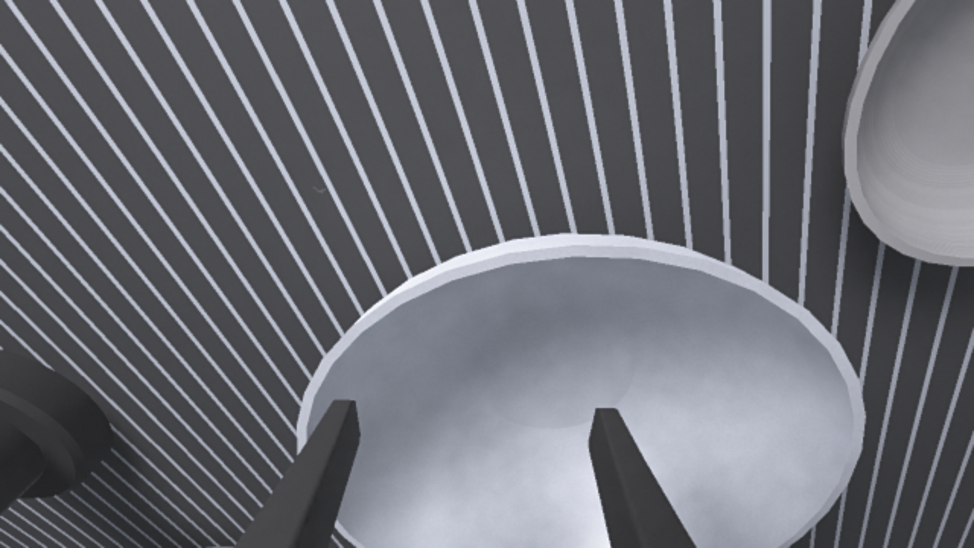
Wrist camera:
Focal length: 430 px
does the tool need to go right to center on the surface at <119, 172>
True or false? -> False
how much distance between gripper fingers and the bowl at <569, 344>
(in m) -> 0.071 metres
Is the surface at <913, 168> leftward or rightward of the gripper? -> Right
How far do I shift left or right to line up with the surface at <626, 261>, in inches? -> 1.9 inches right
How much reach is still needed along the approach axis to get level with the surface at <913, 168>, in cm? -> 5.2 centimetres
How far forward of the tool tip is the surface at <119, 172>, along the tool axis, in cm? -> 6.6 centimetres
